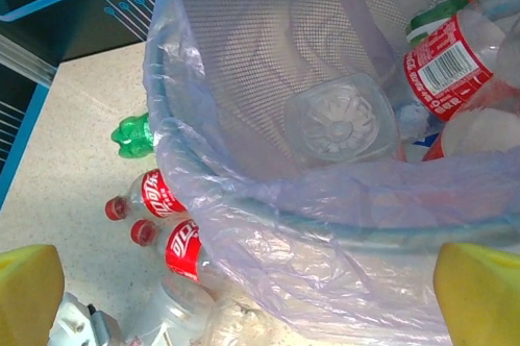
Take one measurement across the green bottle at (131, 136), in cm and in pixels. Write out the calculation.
Physical size ≈ 5.8 cm
Opposite edges: (127, 118), (137, 157)
Size in the image = √((137 - 127)² + (157 - 118)²) = 40 px
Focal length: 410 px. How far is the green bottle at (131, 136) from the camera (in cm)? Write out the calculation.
Depth = focal length × physical size / size in the image = 410 × 5.8 / 40 = 59.5 cm
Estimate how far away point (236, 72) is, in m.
0.273
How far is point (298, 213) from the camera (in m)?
0.137
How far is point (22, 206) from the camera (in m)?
0.731
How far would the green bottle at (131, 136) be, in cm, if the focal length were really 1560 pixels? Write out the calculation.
Depth = focal length × physical size / size in the image = 1560 × 5.8 / 40 = 226.2 cm
